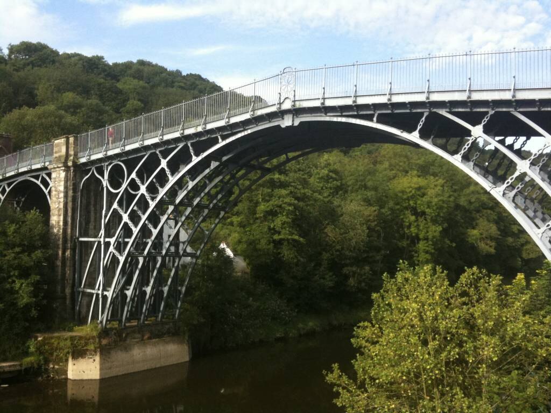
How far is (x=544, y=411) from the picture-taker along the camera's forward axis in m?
9.92

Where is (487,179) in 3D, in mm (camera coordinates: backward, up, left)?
(-12164, 612, -4765)

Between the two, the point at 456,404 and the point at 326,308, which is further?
the point at 326,308

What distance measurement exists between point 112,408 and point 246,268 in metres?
18.5

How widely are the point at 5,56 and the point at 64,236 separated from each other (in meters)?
58.0

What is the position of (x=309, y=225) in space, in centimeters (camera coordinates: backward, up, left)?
(-3562, -126, -225)

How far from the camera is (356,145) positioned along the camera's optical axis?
19.0 metres

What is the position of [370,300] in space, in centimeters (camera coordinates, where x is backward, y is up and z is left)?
(-3912, -680, -688)

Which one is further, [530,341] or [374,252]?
[374,252]

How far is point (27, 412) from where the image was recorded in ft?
57.2

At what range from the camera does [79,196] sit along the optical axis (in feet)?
77.6

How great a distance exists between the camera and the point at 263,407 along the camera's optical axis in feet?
62.0

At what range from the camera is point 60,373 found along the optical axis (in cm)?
2094

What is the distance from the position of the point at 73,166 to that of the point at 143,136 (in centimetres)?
454

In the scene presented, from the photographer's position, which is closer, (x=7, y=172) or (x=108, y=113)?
(x=7, y=172)

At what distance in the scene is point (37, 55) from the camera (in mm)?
71688

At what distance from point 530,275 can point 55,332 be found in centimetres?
4693

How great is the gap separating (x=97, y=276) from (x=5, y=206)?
4.77 metres

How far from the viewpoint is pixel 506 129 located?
42.1 feet

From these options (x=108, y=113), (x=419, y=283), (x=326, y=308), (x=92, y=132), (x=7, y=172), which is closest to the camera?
(x=419, y=283)

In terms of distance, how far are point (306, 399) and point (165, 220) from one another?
845 centimetres

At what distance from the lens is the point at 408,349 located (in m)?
9.52

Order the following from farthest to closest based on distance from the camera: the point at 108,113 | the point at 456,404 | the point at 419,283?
the point at 108,113
the point at 419,283
the point at 456,404
